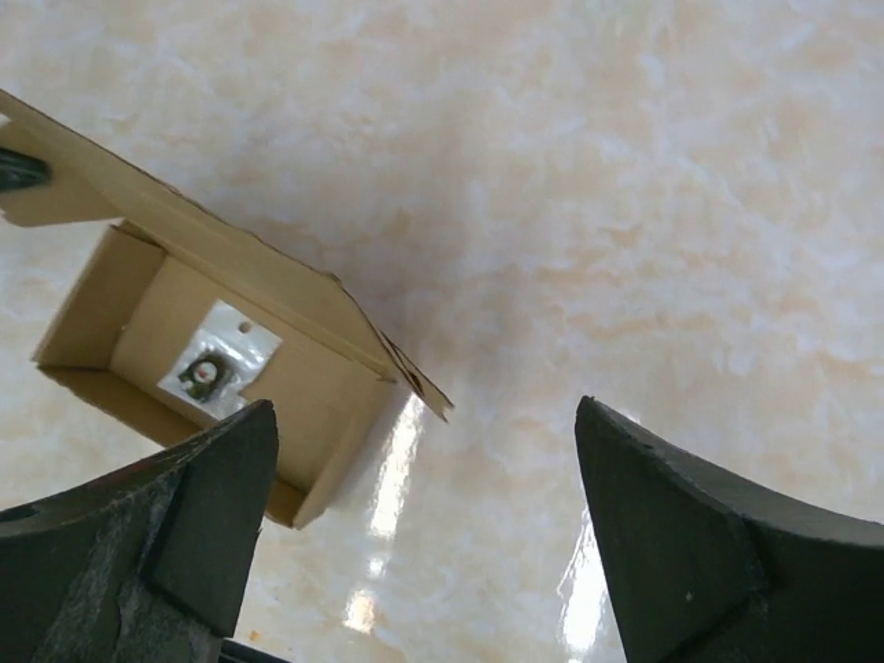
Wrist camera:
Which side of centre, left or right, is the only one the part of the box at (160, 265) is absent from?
right
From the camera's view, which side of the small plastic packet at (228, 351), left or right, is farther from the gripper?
left
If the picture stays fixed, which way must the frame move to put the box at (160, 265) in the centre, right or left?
left
